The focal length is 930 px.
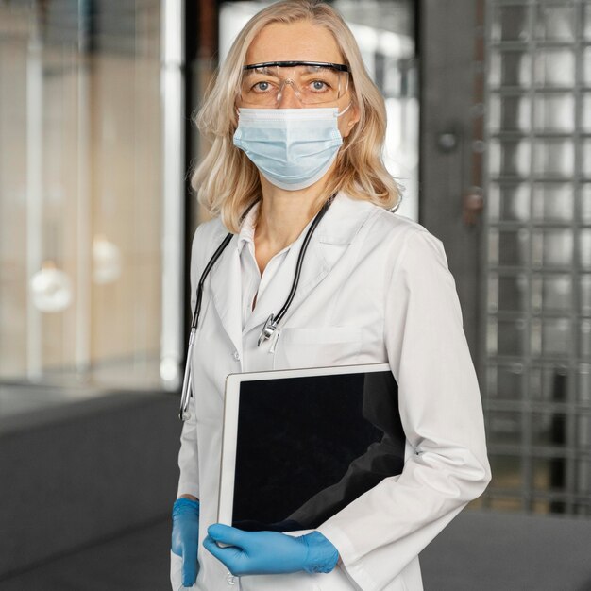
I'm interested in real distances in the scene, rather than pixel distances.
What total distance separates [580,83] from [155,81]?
258 cm

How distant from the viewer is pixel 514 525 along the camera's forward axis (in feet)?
8.97

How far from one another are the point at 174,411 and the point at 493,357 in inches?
69.4

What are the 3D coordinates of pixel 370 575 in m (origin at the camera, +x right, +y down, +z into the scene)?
(0.10, 0.37, 1.23)

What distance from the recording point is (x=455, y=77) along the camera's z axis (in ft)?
14.0

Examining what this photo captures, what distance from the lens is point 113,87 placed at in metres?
5.65

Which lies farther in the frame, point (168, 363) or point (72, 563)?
point (168, 363)

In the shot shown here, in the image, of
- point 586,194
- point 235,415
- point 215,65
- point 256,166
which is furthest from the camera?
point 215,65

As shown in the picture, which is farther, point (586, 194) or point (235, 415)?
point (586, 194)

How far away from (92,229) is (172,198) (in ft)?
1.84

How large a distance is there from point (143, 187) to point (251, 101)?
4299 millimetres

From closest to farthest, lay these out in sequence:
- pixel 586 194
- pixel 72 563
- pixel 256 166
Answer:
pixel 256 166 < pixel 72 563 < pixel 586 194

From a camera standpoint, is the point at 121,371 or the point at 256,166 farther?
the point at 121,371

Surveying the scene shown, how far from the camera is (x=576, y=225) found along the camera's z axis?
13.4ft

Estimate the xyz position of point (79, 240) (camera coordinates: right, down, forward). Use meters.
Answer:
(-1.32, -0.34, 5.66)

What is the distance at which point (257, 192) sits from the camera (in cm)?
160

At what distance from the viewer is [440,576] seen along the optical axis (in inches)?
92.5

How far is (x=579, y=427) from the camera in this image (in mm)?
4129

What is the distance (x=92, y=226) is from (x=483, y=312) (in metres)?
2.61

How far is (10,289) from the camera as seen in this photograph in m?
5.48

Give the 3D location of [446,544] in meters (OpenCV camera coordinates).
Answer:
(0.42, 0.69, 2.57)

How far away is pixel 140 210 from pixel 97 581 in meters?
3.47

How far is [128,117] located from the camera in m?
5.62
